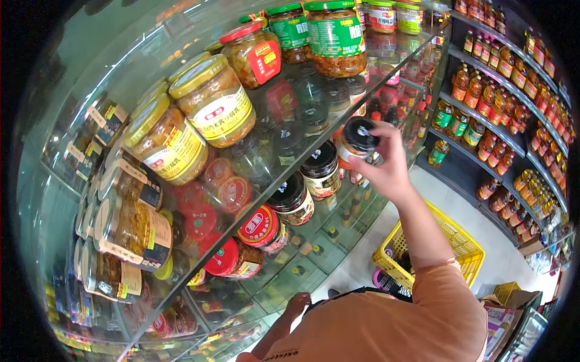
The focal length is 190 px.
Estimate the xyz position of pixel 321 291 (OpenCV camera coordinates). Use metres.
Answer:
(0.216, 0.941, 1.421)

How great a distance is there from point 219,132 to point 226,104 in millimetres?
31

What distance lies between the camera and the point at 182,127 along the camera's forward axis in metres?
0.15

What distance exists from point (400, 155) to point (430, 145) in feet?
5.48

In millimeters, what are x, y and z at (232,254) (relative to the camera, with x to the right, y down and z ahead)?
(-91, 100, 238)

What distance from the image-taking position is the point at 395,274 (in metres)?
0.80

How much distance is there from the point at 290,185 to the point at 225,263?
148 mm

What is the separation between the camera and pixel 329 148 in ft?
0.93

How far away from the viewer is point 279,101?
281 millimetres

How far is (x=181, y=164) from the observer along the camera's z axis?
160 mm

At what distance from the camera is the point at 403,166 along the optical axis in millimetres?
267

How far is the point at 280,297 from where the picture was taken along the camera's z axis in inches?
34.15

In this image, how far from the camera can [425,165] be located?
162.6cm

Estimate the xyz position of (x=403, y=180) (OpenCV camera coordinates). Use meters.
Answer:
(0.176, -0.007, 0.272)

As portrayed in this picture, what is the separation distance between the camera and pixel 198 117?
6.02 inches
